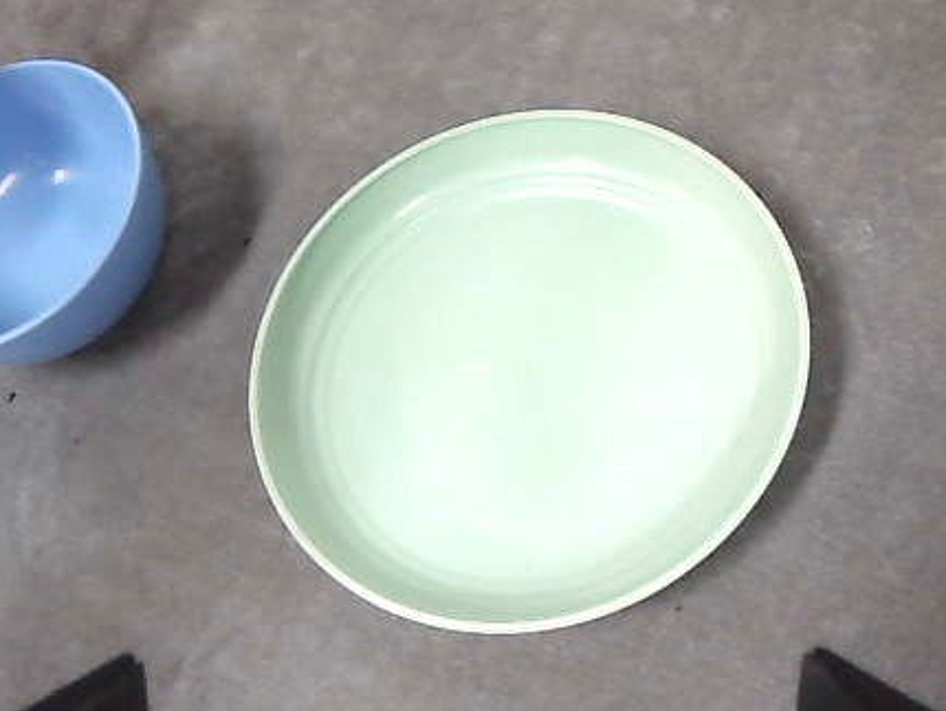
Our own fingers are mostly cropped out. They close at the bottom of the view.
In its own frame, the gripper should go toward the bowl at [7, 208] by 0.21 meters to the left and 0.01 meters up.
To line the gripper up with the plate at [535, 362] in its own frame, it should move 0.02 meters to the right and 0.03 meters down.
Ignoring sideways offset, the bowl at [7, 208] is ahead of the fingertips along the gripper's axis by 0.36 meters.
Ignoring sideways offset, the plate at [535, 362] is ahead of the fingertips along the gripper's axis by 0.25 meters.
